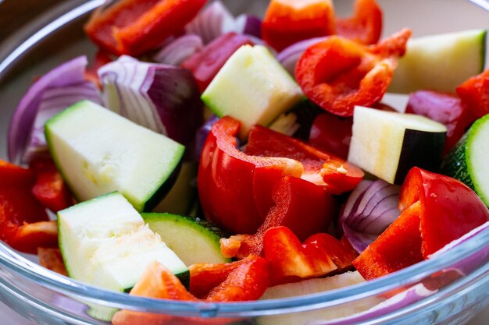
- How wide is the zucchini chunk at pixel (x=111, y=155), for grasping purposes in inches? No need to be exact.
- 1 in
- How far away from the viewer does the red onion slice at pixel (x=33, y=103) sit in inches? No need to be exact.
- 12 in
